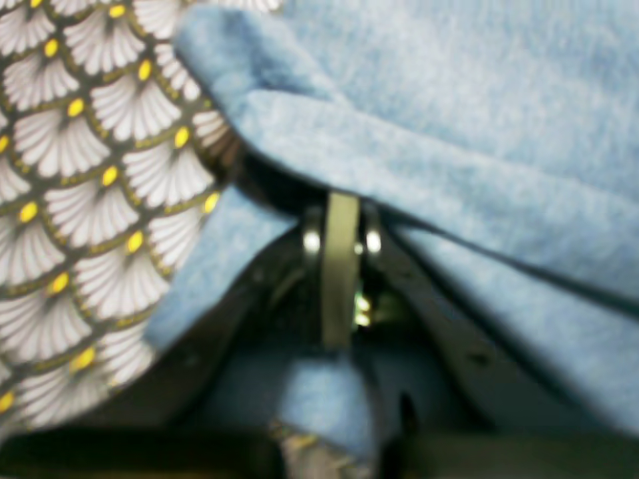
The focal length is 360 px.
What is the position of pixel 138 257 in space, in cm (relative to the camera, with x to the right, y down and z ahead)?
(-6.0, 0.6, 12.3)

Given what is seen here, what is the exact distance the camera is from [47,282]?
0.12m

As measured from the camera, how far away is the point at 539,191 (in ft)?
0.37

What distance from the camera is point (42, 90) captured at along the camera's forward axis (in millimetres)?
136

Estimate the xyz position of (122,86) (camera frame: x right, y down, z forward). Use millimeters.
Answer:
(-72, -56, 135)

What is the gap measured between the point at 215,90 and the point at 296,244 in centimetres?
6.0

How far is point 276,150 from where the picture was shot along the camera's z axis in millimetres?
115

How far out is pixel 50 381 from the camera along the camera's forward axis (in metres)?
0.12

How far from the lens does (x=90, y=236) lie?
0.406 ft

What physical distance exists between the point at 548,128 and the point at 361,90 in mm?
66

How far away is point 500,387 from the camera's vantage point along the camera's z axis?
0.187 feet

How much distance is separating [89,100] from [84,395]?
0.337ft

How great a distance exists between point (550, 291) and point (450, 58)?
88 millimetres

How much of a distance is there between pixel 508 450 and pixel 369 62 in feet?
0.42

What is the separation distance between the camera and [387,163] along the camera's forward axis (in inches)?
4.56

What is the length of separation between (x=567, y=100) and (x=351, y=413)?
0.422ft

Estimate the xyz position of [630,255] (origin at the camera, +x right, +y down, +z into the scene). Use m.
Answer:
(0.098, 0.005, 0.109)

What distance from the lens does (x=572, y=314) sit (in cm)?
10.9
